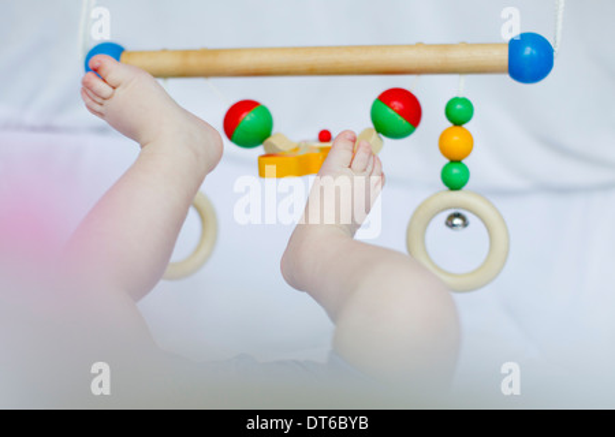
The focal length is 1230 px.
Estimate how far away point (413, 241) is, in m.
0.897
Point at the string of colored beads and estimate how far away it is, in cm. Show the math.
Location: (457, 144)
Edges: (454, 190), (459, 97)
Span in the image = √((459 − 454)² + (190 − 97)²) = 93 px
True span ≈ 6.6 cm
Depth = focal length × true span ÷ span in the image = 1230 × 6.6 ÷ 93 = 87.3 cm
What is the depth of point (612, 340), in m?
0.850
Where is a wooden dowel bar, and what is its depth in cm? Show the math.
Location: (324, 60)
Edges: (122, 60), (507, 58)
Span in the image = √((507 − 122)² + (60 − 58)²) = 385 px
True span ≈ 26.4 cm
Depth = focal length × true span ÷ span in the image = 1230 × 26.4 ÷ 385 = 84.3 cm
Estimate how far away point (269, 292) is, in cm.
90.8
